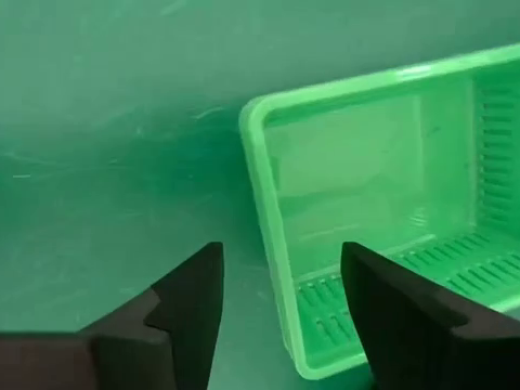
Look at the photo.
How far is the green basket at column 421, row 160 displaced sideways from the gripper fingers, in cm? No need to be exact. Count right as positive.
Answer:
9
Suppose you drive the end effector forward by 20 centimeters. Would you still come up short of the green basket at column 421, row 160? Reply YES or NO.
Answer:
NO.
